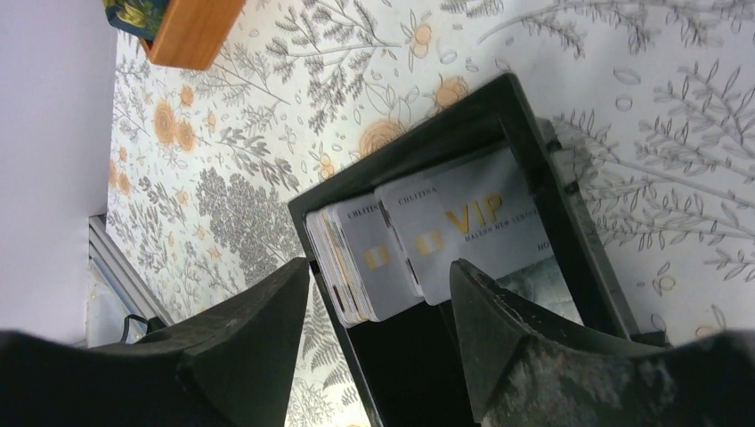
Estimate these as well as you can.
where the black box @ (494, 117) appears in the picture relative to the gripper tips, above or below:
above
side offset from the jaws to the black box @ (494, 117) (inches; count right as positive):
1.5
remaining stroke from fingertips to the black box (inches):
0.9
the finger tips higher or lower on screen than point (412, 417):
higher
